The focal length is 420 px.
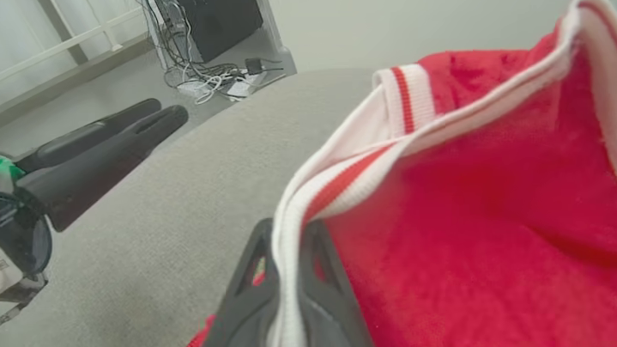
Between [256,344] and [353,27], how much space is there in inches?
37.89

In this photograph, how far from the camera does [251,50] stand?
1951mm

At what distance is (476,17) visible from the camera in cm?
74.6

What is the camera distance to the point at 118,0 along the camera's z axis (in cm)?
239.6

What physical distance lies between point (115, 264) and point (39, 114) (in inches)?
90.31

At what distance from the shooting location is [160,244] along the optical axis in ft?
1.14

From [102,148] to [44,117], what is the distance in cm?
232.5

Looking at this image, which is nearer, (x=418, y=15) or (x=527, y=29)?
(x=527, y=29)

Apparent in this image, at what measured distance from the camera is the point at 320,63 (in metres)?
1.10

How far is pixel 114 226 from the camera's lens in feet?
1.31

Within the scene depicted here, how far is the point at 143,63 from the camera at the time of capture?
2.43 metres

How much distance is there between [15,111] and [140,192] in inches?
91.76

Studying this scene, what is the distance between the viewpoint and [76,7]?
2.28m

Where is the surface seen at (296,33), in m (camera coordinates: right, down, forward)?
(-0.035, -0.361, 1.107)

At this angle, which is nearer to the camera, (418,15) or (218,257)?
(218,257)

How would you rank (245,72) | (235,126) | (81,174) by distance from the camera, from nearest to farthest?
(81,174) < (235,126) < (245,72)

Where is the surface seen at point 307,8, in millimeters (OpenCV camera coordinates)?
(-6, -393, 1028)

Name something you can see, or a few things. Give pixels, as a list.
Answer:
- red garment (503, 234)
